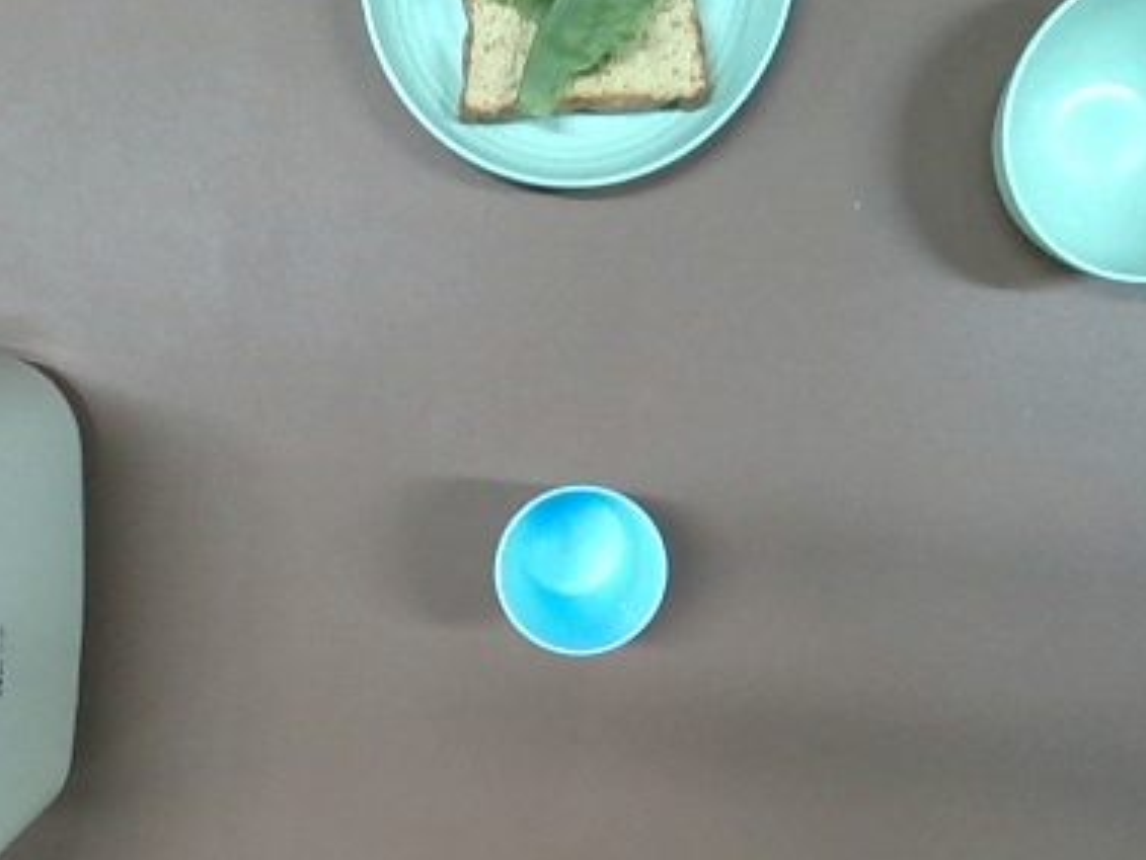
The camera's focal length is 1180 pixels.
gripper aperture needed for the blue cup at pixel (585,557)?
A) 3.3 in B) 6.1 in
A)

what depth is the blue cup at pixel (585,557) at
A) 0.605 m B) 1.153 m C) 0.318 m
A)

